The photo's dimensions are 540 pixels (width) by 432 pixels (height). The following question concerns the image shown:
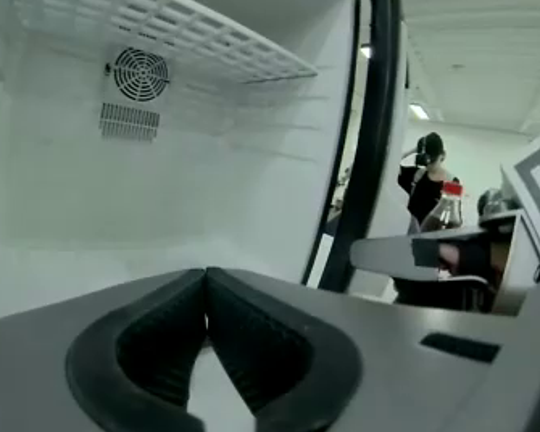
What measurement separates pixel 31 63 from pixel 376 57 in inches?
16.92

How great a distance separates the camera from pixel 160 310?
79 mm

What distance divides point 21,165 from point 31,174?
0.018m

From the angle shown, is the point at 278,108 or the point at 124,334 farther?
the point at 278,108

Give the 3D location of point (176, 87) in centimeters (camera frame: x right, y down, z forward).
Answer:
(-13.7, -19.4, 31.5)

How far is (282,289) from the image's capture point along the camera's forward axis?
9.7 centimetres

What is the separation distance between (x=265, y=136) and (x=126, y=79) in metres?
0.219

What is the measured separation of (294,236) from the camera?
34.0 centimetres

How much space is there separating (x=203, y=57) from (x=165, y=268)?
0.291m

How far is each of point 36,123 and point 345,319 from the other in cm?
35.5

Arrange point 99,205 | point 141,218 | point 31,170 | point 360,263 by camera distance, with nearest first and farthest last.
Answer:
point 360,263
point 31,170
point 99,205
point 141,218

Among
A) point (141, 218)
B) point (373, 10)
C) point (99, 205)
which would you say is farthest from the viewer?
point (141, 218)

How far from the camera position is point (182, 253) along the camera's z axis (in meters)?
0.363

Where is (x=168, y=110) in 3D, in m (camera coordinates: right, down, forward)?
(-0.150, -0.158, 0.320)

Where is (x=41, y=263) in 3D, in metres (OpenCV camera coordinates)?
(-0.256, 0.073, 0.209)

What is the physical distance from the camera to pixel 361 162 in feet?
0.947

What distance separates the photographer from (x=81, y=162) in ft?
0.840

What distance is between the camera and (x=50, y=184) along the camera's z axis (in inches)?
9.25

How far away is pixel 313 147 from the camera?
12.15 inches

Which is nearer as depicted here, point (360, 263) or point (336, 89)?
point (360, 263)

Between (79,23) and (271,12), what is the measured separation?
25.6 centimetres

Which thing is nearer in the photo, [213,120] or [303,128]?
[303,128]

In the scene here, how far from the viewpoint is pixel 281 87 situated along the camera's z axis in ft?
1.070
